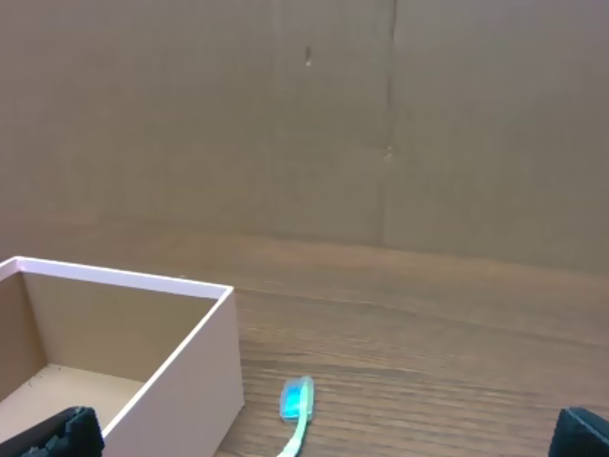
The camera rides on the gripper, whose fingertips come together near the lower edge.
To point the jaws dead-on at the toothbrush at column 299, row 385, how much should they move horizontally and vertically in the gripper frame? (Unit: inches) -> Left by 0.7 inches / down by 7.0 inches.
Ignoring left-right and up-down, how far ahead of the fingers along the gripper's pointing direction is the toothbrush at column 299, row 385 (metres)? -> 0.234 metres.
